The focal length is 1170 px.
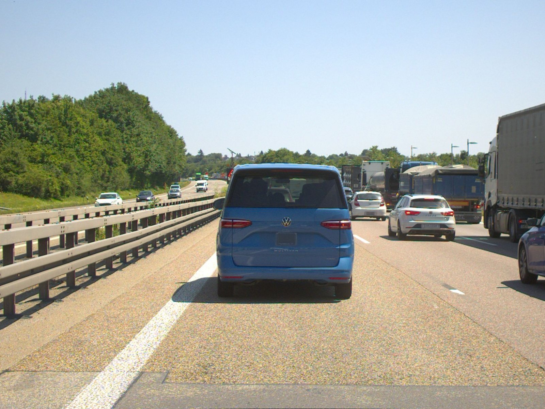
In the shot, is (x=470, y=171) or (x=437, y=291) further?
(x=470, y=171)

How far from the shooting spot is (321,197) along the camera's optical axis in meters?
15.4

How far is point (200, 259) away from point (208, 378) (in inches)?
611

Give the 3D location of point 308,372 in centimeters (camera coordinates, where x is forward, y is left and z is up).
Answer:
(979, -30, -140)

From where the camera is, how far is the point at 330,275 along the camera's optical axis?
49.6 feet

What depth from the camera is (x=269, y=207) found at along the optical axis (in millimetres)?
15292

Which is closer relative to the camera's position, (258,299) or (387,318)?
(387,318)

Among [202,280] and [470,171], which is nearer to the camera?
[202,280]

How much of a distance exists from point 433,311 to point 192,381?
6204 millimetres

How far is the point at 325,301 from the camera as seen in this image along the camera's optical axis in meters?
15.6

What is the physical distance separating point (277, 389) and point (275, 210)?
21.2ft

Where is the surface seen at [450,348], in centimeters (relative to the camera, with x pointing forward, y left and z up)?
(1139, -174, -140)

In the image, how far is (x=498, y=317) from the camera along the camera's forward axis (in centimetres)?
1423

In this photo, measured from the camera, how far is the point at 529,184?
3472 cm

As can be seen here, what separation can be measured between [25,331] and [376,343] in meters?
3.70

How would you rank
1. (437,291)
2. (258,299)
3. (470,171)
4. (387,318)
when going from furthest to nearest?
(470,171), (437,291), (258,299), (387,318)

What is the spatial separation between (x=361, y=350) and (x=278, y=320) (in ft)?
8.62

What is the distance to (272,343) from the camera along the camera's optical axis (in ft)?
38.0

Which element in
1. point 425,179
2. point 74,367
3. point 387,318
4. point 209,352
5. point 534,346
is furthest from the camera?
point 425,179

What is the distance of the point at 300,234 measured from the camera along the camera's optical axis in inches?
600

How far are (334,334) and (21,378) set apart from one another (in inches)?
160

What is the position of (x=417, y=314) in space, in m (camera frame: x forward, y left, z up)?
(14.38, -1.79, -1.35)

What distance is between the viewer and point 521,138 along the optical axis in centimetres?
3602
